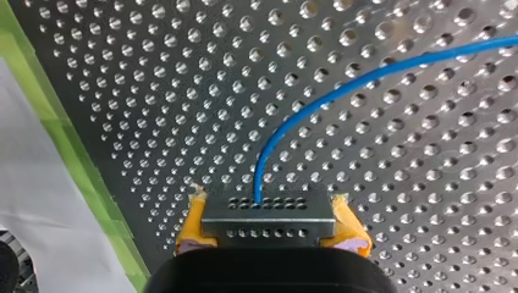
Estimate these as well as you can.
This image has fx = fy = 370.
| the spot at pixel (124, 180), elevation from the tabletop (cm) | 0.0 |
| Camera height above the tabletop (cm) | 22.0 |
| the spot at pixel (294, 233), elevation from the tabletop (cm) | 14.3 |
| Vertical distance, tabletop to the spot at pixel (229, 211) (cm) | 14.4 |
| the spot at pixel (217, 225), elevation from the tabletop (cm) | 15.0 |
